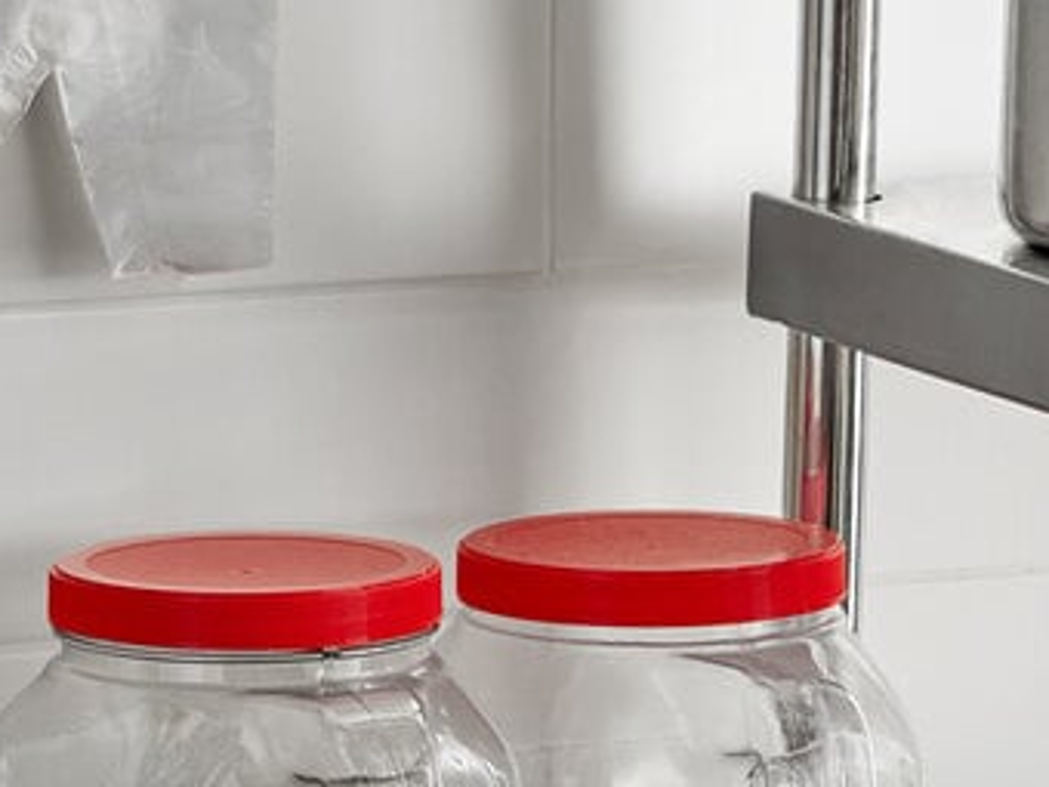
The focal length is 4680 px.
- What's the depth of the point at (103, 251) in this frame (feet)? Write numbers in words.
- five feet
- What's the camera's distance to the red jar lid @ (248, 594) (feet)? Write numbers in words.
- four feet
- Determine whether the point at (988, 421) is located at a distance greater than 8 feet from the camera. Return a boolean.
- false
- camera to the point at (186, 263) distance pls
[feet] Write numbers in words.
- five feet
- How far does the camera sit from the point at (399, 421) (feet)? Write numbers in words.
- five feet
